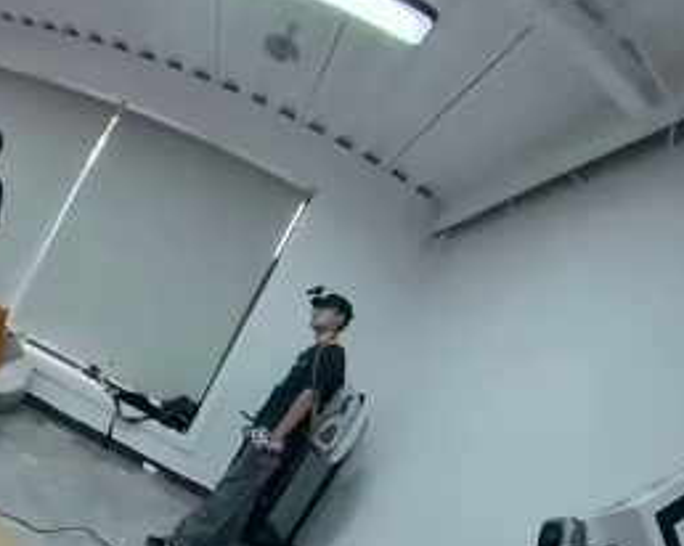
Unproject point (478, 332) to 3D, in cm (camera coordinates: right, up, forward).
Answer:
(70.0, -27.8, 214.3)

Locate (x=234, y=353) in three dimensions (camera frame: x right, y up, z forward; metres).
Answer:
(-0.705, -0.532, 2.624)

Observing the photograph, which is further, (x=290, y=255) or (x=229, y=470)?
(x=290, y=255)

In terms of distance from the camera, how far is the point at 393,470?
77.83 inches

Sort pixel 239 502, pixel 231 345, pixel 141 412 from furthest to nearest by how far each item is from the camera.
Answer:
pixel 231 345 > pixel 141 412 > pixel 239 502

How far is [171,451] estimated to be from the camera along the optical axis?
7.550ft

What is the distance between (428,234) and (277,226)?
111.0 centimetres

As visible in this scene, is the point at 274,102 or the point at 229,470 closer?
the point at 229,470

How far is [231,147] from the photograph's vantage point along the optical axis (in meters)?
2.92

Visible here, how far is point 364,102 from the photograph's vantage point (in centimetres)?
263.2

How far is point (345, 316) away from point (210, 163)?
1699 mm

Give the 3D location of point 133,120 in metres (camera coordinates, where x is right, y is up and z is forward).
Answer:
(-1.489, 1.269, 2.876)

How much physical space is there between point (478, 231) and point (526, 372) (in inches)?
47.47

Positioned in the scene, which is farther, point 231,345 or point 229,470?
point 231,345

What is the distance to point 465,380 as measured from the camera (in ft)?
6.56

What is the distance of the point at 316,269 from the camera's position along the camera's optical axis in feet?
9.58

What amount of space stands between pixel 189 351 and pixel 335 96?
1.94 metres

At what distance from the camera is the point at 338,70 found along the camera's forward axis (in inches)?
96.47

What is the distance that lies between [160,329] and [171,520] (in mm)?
1353

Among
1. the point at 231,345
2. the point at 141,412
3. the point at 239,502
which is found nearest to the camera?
the point at 239,502

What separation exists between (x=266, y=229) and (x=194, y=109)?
3.421 ft

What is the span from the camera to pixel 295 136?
307.3 cm

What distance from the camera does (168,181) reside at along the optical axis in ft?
9.37
